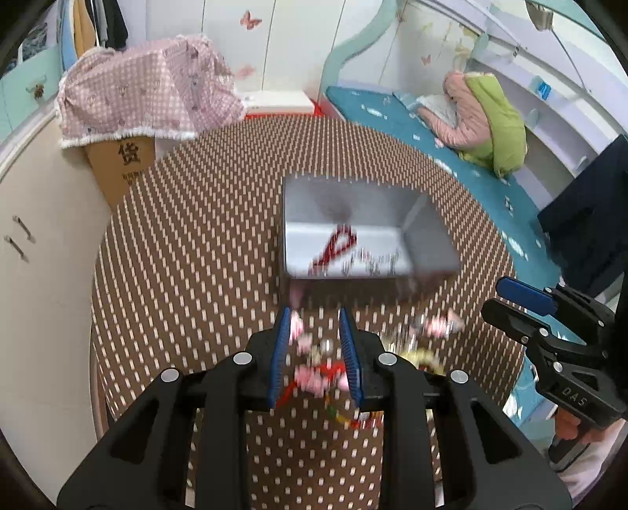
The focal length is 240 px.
Question: Looking at this photo, what's the depth of the grey box at (353,219) (inches)?
Answer: 9.8 in

Question: Does the surface at (482,302) appear deeper in the image than the surface at (206,68)?
Answer: no

Question: If I'm looking through this camera, how far away is the surface at (249,387) (inches)?
Answer: 2.6 in

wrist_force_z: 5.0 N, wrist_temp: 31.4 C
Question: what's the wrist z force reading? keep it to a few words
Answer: 5.0 N

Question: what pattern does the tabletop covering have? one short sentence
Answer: It's brown with rows of small light dashes all over.

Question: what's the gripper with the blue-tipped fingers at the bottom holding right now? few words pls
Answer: Nothing, it's empty

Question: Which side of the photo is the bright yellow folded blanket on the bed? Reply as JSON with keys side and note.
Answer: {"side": "right", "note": "the folded blanket is pink and green, not yellow"}

